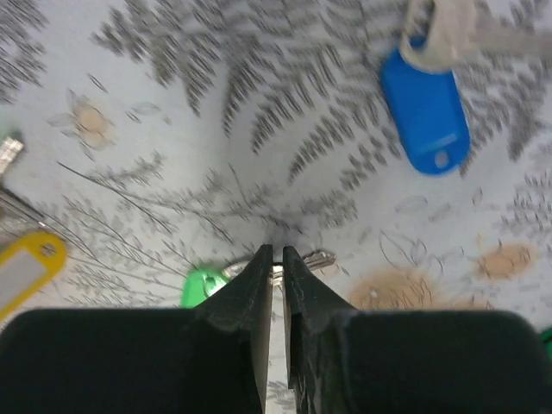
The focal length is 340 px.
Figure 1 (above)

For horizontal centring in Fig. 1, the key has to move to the left.
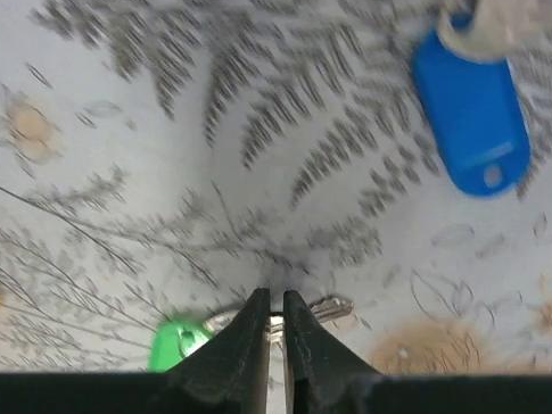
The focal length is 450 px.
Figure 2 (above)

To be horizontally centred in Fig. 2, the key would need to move left.
